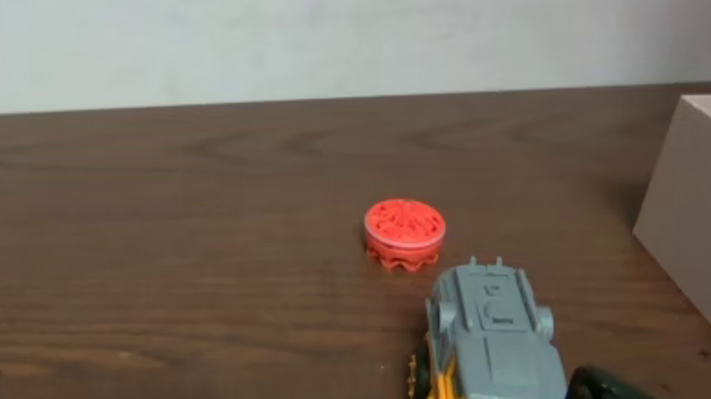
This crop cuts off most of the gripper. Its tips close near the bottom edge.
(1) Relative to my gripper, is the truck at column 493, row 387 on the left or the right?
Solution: right
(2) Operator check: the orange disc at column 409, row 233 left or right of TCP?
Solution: right
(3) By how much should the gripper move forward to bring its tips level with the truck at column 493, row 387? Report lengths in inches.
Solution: 3.7 in
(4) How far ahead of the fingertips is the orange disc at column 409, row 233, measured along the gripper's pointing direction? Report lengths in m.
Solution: 0.259 m
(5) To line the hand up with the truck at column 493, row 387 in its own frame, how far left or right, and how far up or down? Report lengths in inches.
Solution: right: 3.3 in, down: 3.6 in
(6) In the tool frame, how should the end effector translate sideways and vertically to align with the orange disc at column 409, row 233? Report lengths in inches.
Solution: right: 3.5 in, down: 4.8 in
